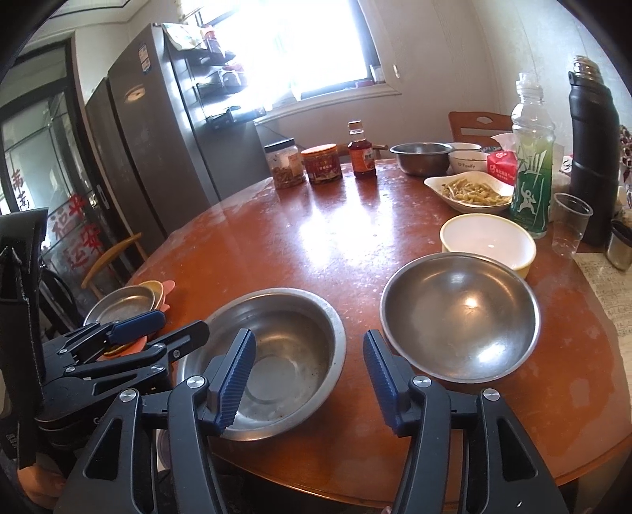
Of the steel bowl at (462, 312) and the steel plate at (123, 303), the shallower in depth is the steel bowl.
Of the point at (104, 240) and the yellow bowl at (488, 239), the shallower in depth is the yellow bowl at (488, 239).
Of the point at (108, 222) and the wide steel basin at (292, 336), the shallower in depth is the wide steel basin at (292, 336).
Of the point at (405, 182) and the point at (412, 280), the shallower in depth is the point at (412, 280).
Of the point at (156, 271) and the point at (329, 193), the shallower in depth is the point at (156, 271).
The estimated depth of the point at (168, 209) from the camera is 113.8cm.
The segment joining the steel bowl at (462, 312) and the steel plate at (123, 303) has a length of 46.3cm.
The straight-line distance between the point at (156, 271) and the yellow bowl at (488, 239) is 60.1cm.
